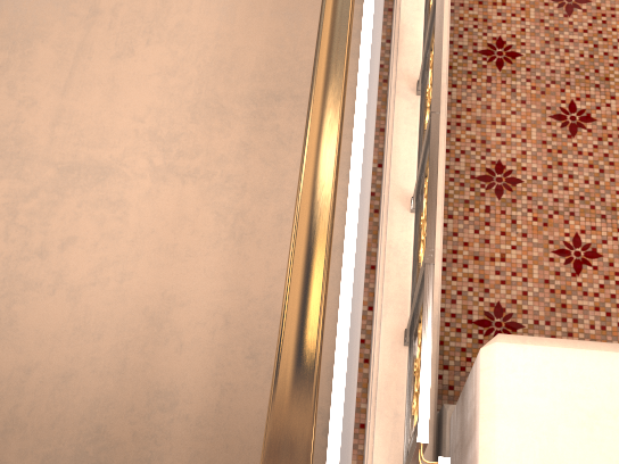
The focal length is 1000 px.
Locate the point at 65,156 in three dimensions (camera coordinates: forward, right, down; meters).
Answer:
(7.00, -1.70, -0.52)

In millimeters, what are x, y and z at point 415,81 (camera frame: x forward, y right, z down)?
(3326, 351, -496)

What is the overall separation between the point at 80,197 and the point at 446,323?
420cm

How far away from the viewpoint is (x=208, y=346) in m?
6.34

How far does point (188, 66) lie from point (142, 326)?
2066mm

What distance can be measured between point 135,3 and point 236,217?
6.61ft

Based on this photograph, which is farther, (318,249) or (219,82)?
(219,82)

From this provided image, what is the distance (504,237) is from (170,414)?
3.35 m

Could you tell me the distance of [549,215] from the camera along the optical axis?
133 inches

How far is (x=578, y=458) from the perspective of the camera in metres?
2.17

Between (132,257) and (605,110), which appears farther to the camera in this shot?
(132,257)

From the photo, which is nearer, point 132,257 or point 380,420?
point 380,420

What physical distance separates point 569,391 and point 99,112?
549 cm

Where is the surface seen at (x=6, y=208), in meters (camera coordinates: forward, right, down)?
(6.80, -2.05, -0.16)

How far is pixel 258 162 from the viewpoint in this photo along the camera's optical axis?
6986mm

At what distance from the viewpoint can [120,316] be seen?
643cm

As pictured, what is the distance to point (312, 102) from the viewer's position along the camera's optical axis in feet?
9.96

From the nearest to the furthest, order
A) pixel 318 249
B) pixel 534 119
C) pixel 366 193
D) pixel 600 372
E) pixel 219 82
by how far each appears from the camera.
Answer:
pixel 600 372 < pixel 318 249 < pixel 534 119 < pixel 366 193 < pixel 219 82

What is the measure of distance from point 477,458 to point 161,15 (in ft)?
19.6

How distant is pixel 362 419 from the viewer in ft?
9.99

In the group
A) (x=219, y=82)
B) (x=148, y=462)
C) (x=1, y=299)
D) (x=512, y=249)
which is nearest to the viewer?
(x=512, y=249)

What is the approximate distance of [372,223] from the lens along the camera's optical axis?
3.36 m

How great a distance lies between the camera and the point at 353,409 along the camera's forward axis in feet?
10.9
